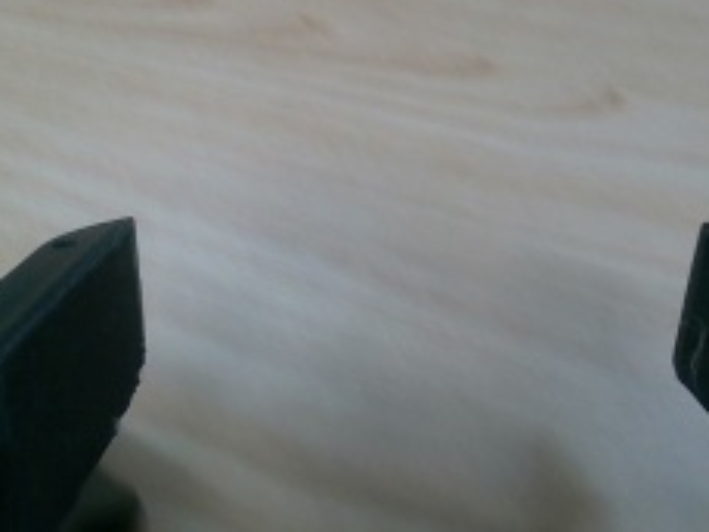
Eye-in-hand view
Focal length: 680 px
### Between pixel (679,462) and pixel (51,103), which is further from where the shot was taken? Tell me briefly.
The more distant is pixel (51,103).

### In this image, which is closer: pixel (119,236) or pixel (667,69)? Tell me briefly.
The nearer one is pixel (119,236).

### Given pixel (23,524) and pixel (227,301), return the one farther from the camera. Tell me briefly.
Pixel (227,301), I'd say.

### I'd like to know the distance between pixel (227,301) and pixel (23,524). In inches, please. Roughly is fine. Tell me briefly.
Straight line: 3 inches.

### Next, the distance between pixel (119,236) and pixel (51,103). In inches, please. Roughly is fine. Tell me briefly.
About 4 inches, straight-line.

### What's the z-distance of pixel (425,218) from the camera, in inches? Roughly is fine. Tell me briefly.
Roughly 6 inches.

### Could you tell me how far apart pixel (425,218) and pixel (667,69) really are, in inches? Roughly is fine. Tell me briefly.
That's roughly 3 inches.

